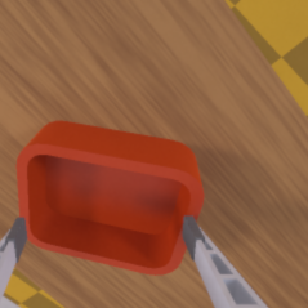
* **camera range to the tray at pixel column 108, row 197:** 8.0in
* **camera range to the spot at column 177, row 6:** 5.5in
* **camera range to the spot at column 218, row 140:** 7.0in
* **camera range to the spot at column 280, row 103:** 6.6in
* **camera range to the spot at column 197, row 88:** 6.4in
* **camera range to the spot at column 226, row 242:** 8.8in
